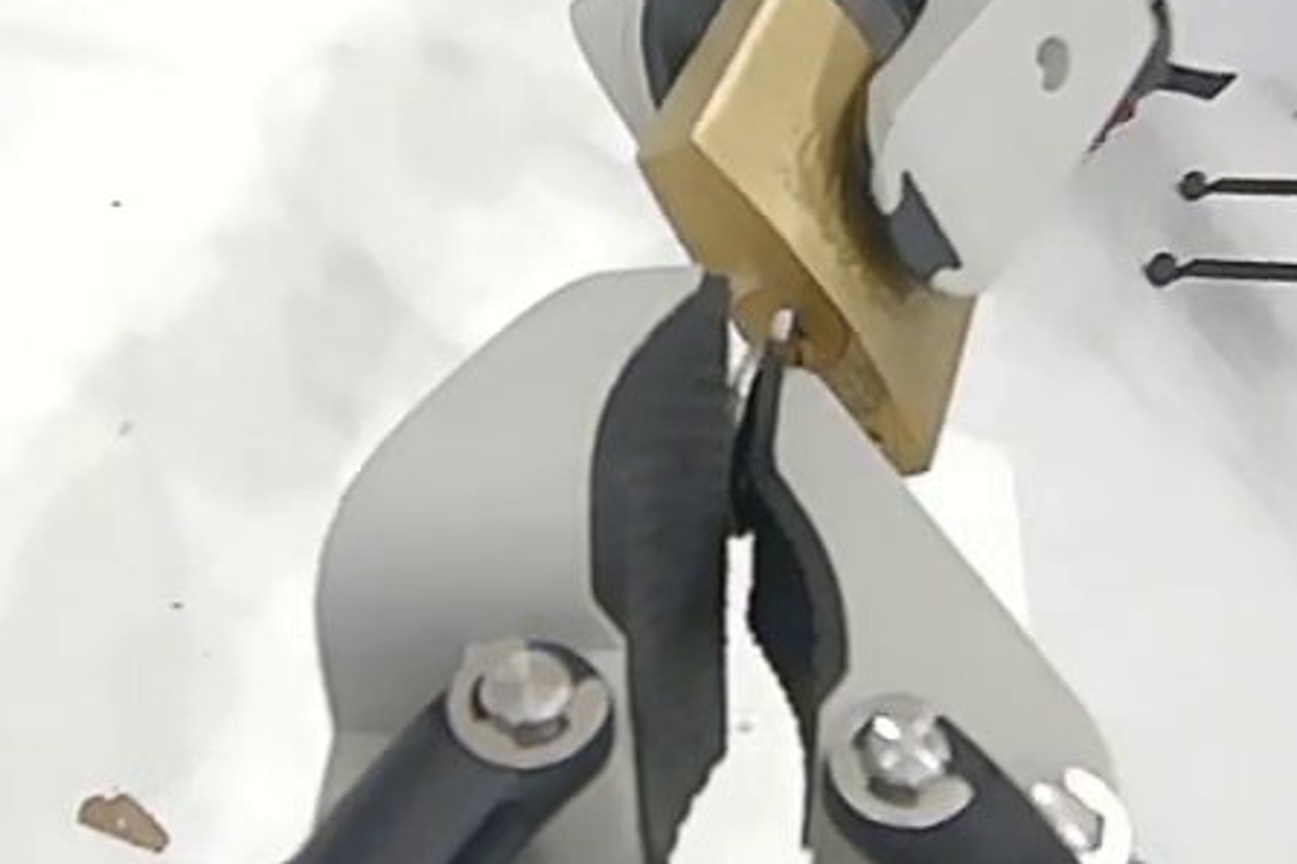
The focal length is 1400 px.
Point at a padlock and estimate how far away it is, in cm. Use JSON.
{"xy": [804, 190], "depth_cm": 12.9}
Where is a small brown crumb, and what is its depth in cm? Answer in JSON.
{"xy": [120, 821], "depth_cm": 22.0}
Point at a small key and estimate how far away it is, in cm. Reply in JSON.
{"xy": [772, 347], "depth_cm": 13.1}
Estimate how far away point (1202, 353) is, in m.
2.494
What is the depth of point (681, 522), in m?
0.111
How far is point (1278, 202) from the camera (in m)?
3.016
